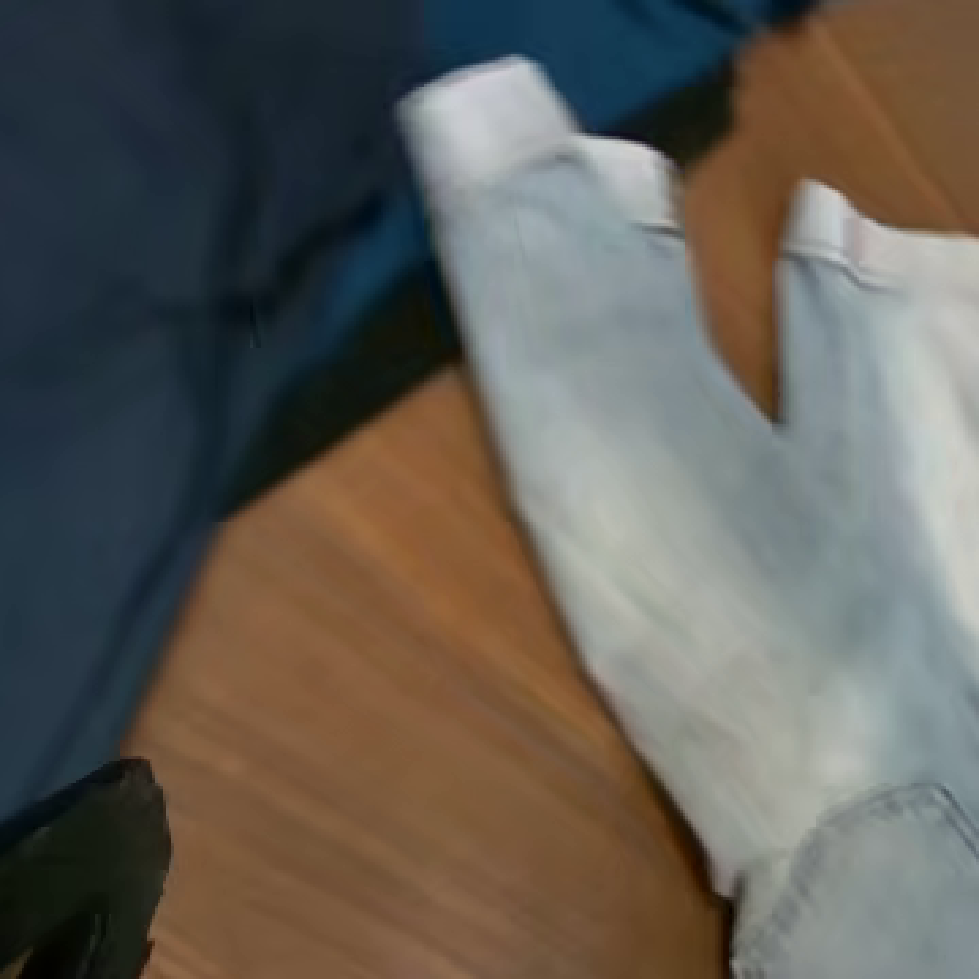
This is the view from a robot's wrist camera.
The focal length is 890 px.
Distance between end-effector fingertips and the denim seen at <800, 558>?
a) 7.9 in
b) 11.3 in
b

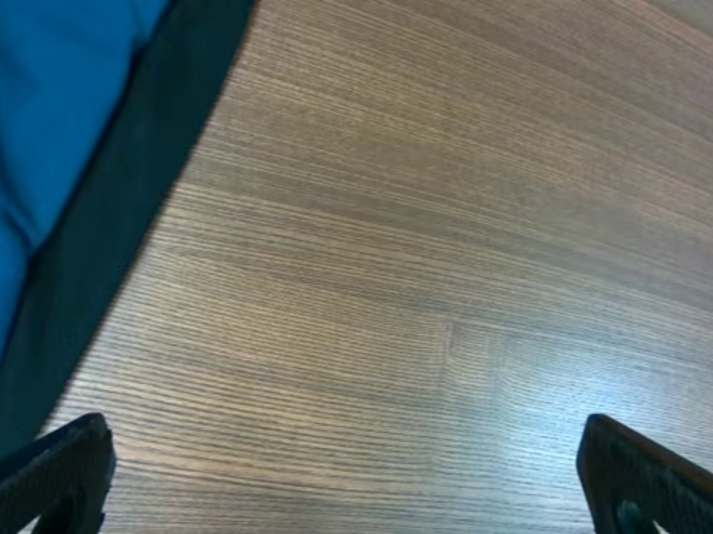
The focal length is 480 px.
Distance between end-effector fingertips and the dark blue cloth seen at <0, 73>?
a) 17.6 in
b) 4.1 in
c) 8.5 in
c

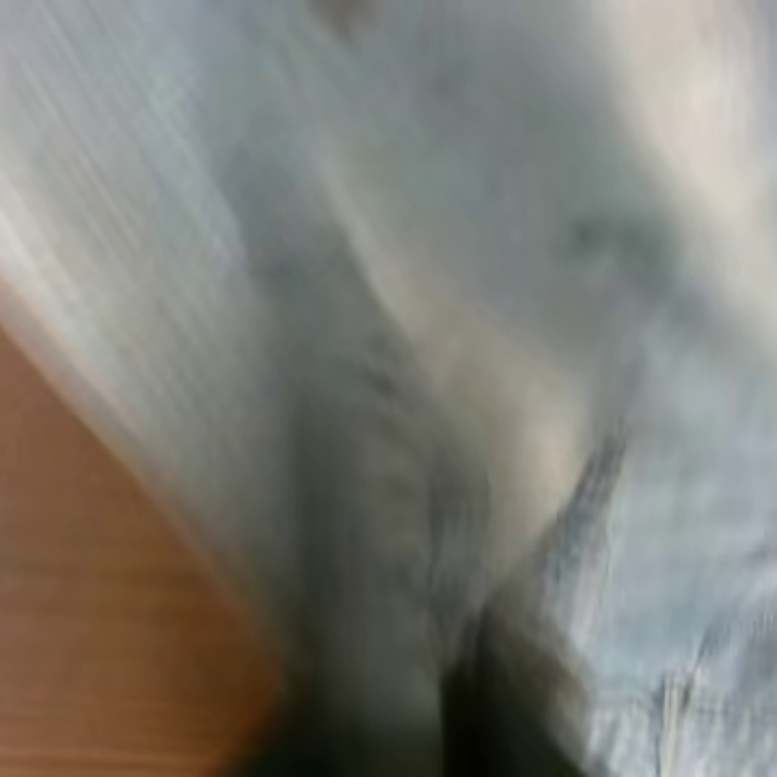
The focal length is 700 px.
Distance between end-effector fingertips and the denim?
a) 12.0 in
b) 6.7 in
b

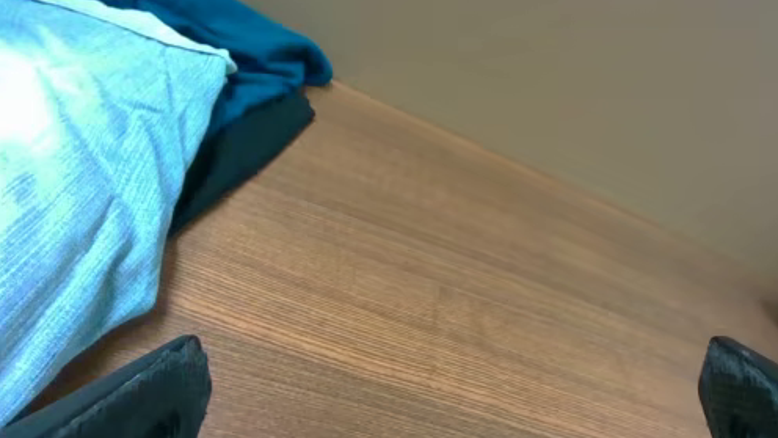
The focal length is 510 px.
Distance between end-effector fingertips and the denim seen at <90, 87>?
a) 12.6 in
b) 8.7 in
c) 18.3 in
a

